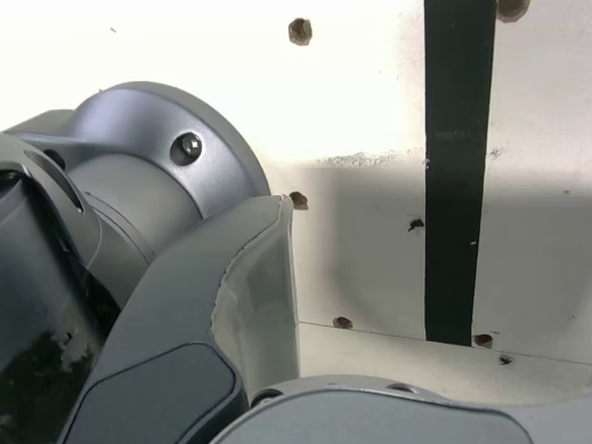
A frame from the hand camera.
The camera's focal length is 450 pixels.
Q: Determine whether the spot at pixel (496, 366) is located at a distance greater than 6 inches from the camera. Reply YES or NO.
A: YES.
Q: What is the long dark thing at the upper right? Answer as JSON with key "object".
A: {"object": "dark strip"}
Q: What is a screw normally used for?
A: It is used to fasten parts together.
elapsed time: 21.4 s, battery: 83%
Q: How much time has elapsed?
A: 21.4 seconds
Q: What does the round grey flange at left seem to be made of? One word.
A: Metal
